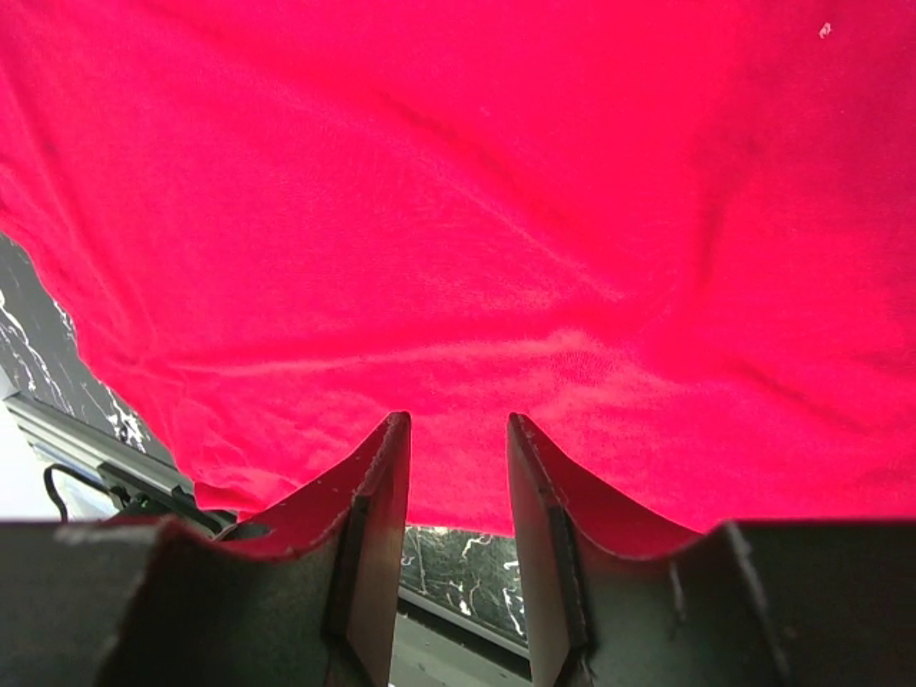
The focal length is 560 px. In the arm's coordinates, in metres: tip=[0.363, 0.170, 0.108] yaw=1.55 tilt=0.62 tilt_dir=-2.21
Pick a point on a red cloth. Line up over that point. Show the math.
Red cloth: at (621, 222)
Spot straight below the gripper: (581, 293)
Offset right in the picture ≈ 0.013 m
Offset up in the picture ≈ 0.030 m
Picture right, in the arm's axes = (cos(yaw), sin(yaw)) = (cos(1.55), sin(1.55)) = (0.021, 1.000)
Picture up, in the arm's axes = (-sin(yaw), cos(yaw)) = (-1.000, 0.021)
Move = offset right × picture right + offset up × picture up = 0.013 × (0.021, 1.000) + 0.030 × (-1.000, 0.021) = (-0.030, 0.014) m
Target = tip + move = (0.363, 0.170) + (-0.030, 0.014) = (0.333, 0.184) m
Distance to move = √((-0.030)² + 0.014²) = 0.033 m
Lined up before moving (within 0.02 m)? 0.033 ≥ 0.02, so no
